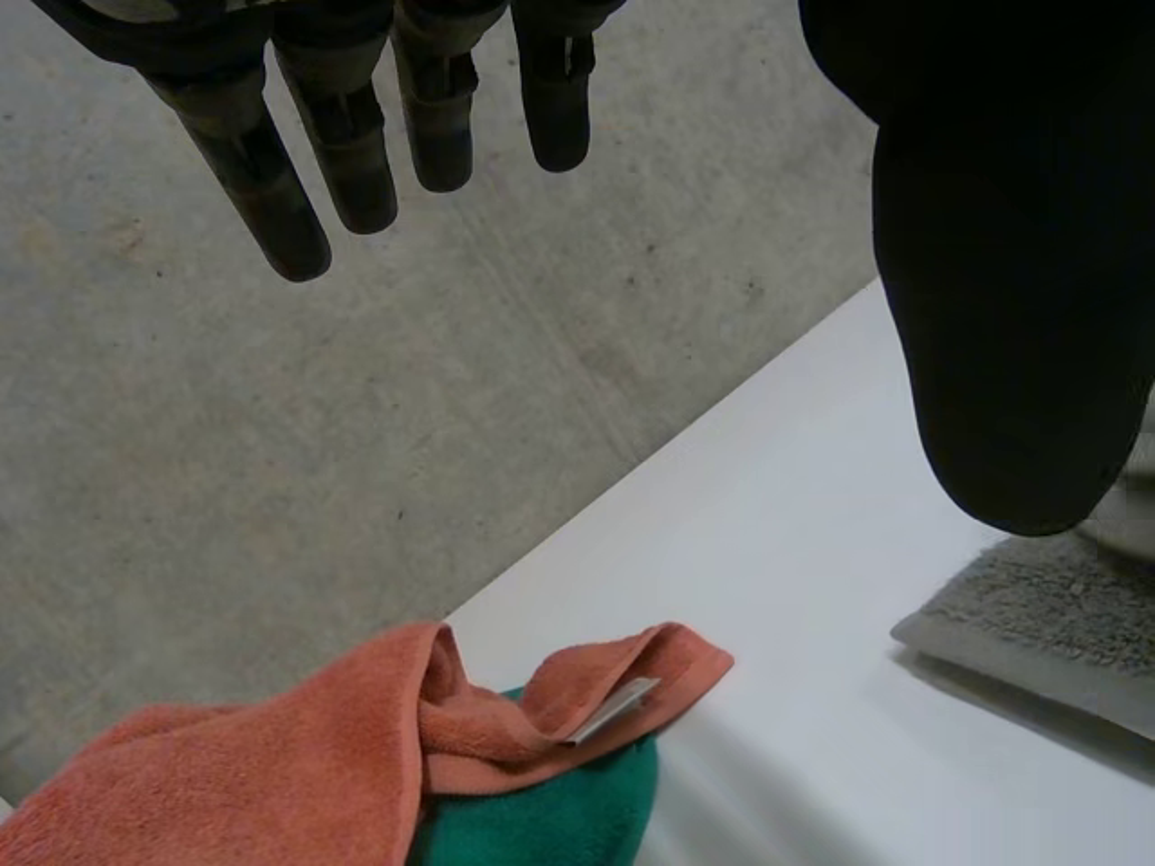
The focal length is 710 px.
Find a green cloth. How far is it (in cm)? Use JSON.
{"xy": [540, 819], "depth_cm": 26.9}
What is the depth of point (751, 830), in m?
0.24
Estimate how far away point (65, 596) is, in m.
0.55
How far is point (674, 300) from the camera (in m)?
0.71
